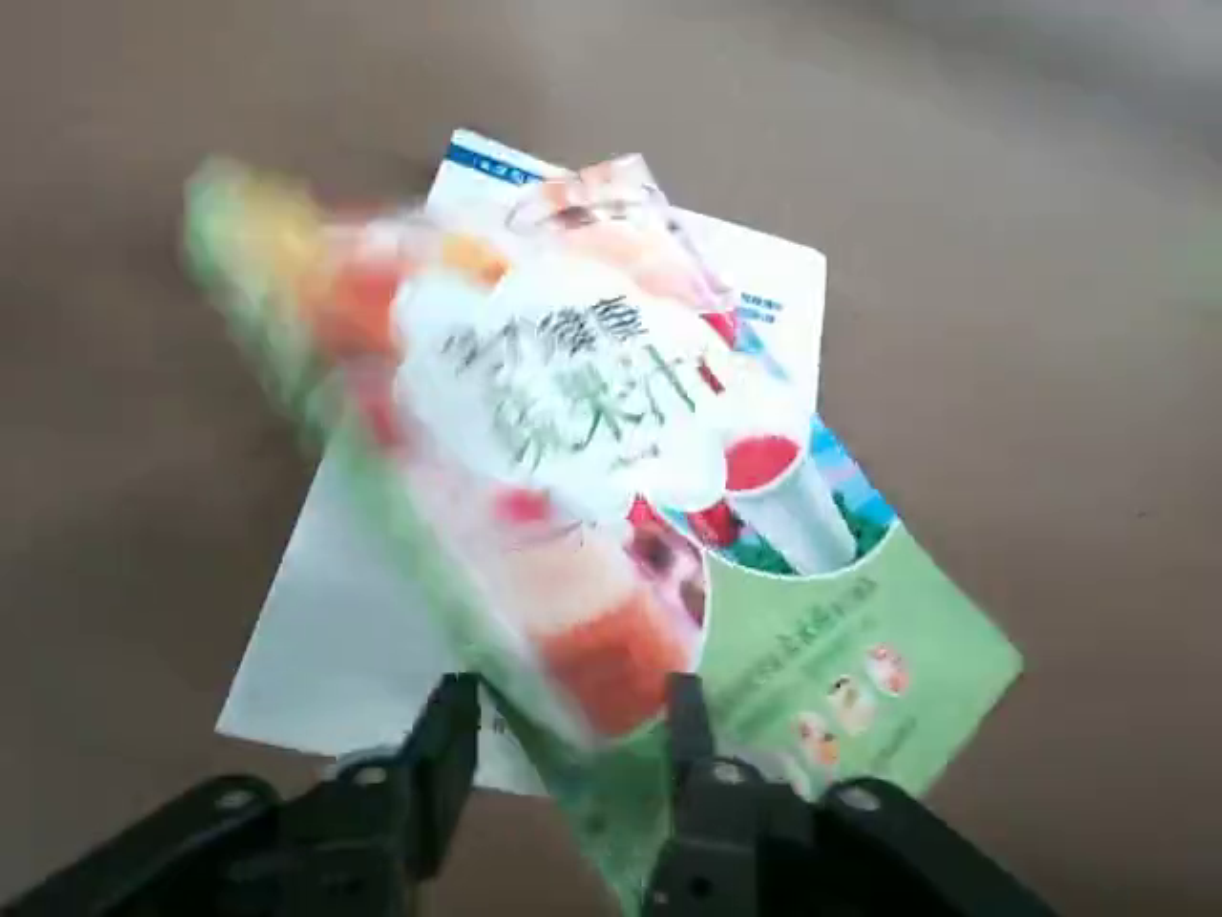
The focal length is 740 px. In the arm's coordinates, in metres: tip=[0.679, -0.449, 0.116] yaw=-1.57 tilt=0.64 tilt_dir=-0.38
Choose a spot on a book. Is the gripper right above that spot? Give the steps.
Book: at (611, 671)
Spot straight below the gripper: (540, 735)
Error right in the picture ≈ 0.020 m
Error up in the picture ≈ 0.019 m
Picture right, in the arm's axes = (cos(yaw), sin(yaw)) = (cos(-1.57), sin(-1.57)) = (0.001, -1.000)
Picture up, in the arm's axes = (-sin(yaw), cos(yaw)) = (1.000, 0.001)
Move = error right × picture right + error up × picture up = 0.020 × (0.001, -1.000) + 0.019 × (1.000, 0.001) = (0.019, -0.020) m
New position = tip + move = (0.679, -0.449) + (0.019, -0.020) = (0.698, -0.469) m
Length of the move = √(0.019² + (-0.020)²) = 0.028 m
Lined up (within 0.02 m)? 0.028 ≥ 0.02, so no
